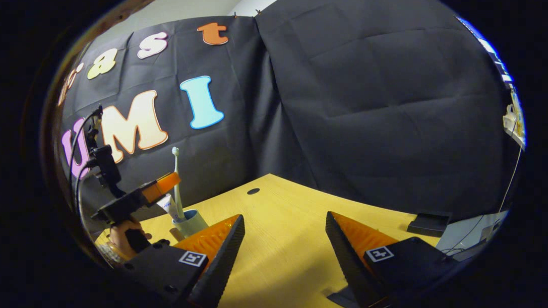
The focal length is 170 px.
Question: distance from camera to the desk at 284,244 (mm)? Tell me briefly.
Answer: Close to 271mm.

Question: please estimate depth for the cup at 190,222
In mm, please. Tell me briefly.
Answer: Looks like 287mm.

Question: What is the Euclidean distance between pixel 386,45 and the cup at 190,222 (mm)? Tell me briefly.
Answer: About 869mm, straight-line.

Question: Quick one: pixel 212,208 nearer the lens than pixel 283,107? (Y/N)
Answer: Y

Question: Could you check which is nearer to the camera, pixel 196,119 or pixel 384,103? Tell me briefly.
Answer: That's pixel 384,103.

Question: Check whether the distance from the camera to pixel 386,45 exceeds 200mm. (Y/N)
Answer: Y

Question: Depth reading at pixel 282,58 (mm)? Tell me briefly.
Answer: Close to 793mm.

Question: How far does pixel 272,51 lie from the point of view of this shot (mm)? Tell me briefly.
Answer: Looks like 828mm.

